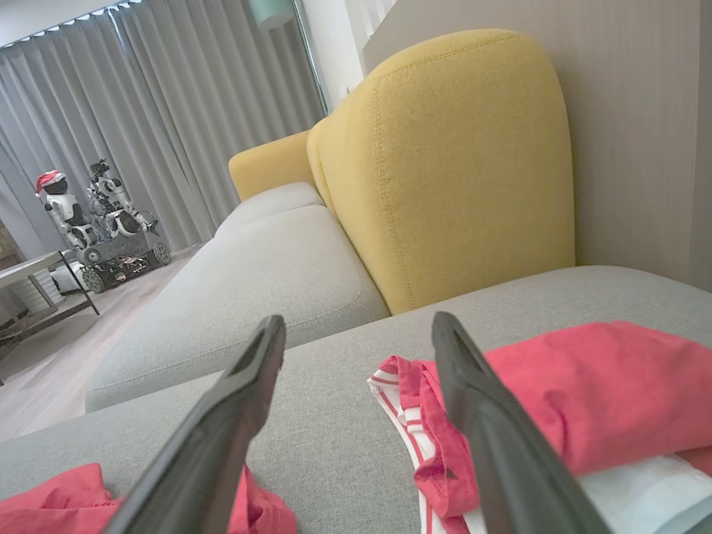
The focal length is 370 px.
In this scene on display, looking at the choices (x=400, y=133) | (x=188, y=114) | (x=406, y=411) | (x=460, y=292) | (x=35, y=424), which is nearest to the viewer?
(x=406, y=411)

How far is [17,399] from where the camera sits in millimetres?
1463

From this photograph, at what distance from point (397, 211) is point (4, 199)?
13.534 ft

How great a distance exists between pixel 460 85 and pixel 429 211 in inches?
6.43

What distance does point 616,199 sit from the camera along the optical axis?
0.52 meters

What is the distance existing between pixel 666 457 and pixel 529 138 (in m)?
0.43

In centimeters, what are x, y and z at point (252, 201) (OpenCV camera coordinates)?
(-68.9, -43.4, 247.1)

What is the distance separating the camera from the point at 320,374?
36.9 cm

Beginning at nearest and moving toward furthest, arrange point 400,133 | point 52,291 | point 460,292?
point 400,133, point 460,292, point 52,291

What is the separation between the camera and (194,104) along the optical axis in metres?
3.42

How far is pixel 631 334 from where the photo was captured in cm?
23.0

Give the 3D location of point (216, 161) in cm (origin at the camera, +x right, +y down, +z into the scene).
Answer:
(-134.4, -101.1, 358.4)

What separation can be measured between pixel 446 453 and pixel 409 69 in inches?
18.59

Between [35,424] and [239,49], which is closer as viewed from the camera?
[35,424]

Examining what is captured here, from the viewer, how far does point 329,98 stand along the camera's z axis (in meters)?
3.08

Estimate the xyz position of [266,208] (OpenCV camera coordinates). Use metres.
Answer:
(-0.458, -0.296, 1.897)

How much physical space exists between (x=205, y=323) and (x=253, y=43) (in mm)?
3472

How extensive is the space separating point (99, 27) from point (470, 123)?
13.103 ft

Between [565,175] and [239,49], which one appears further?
[239,49]

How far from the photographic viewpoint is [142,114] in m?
3.38

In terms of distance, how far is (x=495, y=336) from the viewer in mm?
357

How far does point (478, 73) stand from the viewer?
1.609 feet

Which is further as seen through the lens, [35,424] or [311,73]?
[311,73]
